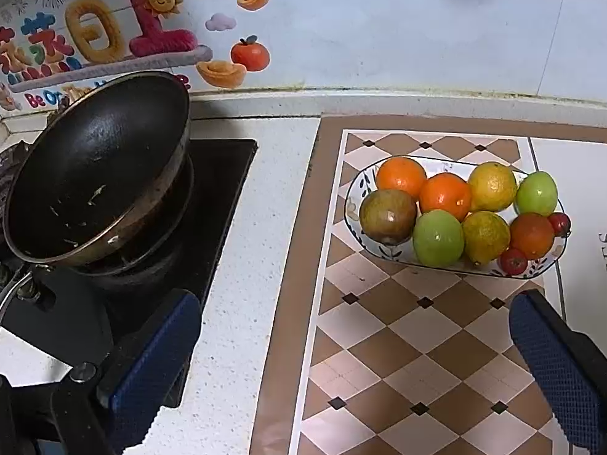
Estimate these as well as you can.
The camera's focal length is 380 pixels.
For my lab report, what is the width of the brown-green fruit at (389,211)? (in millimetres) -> Something like 62 mm.
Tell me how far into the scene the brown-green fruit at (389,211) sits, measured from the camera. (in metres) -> I'd say 0.405 m.
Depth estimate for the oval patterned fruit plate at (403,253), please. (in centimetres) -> Its depth is about 43.0 cm.
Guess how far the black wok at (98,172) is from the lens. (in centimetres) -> Looks like 47.9 cm.
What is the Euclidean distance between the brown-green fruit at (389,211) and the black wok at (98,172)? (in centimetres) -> Close to 43.2 cm.
